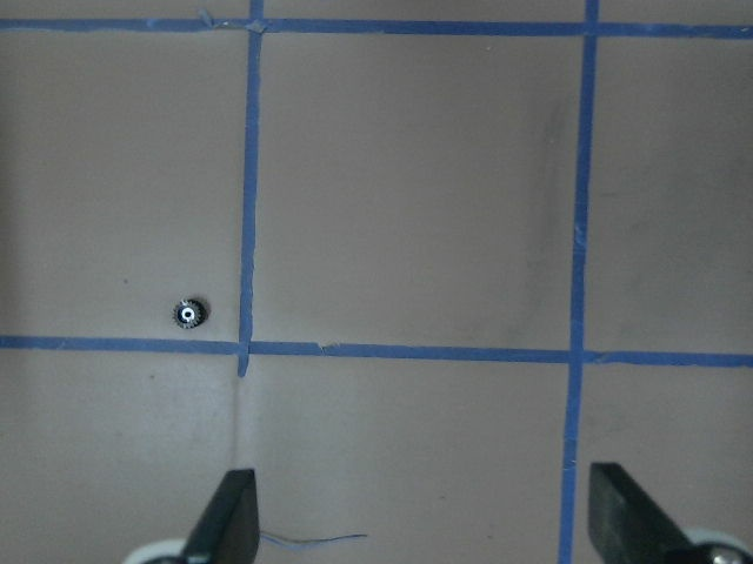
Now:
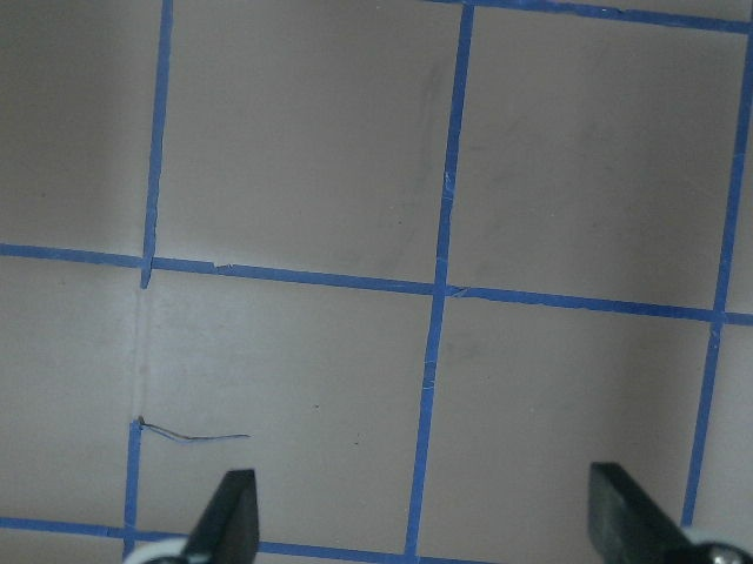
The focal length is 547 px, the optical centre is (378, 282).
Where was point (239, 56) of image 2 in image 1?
[334, 112]
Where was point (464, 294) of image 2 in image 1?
[605, 359]
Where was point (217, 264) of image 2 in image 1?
[322, 345]
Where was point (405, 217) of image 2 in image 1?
[531, 278]
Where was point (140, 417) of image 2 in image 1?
hidden
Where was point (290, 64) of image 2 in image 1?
[391, 116]
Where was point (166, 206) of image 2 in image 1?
[262, 283]
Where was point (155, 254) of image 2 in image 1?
[253, 338]
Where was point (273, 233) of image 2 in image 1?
[383, 305]
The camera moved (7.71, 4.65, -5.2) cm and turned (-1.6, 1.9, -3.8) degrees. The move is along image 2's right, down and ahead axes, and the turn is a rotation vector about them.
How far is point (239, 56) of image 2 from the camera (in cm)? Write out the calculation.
Match in image 1: (334, 112)
Lens distortion: small
Corrected for the turn = (334, 112) rotated by (1.6, -1.9, 3.8) degrees = (327, 91)
Parallax in x = 327 - 239 = 88 px
Pixels from centre = 327 - 378 = -51 px
Depth = (focal length · move right - pixels from centre · move ahead) / parallax = (547 · 7.71 - (-51) · (-5.2)) / 88 = (4217.37 - 265.2) / 88 = 3952.17 / 88 = 44.9 cm
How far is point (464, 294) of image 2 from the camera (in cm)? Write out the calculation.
Match in image 1: (605, 359)
Lens distortion: small
Corrected for the turn = (605, 359) rotated by (1.6, -1.9, 3.8) degrees = (578, 357)
Parallax in x = 578 - 464 = 114 px
Pixels from centre = 578 - 378 = 200 px
Depth = (focal length · move right - pixels from centre · move ahead) / parallax = (547 · 7.71 - 200 · (-5.2)) / 114 = (4217.37 - (-1040)) / 114 = 5257.37 / 114 = 46.1 cm
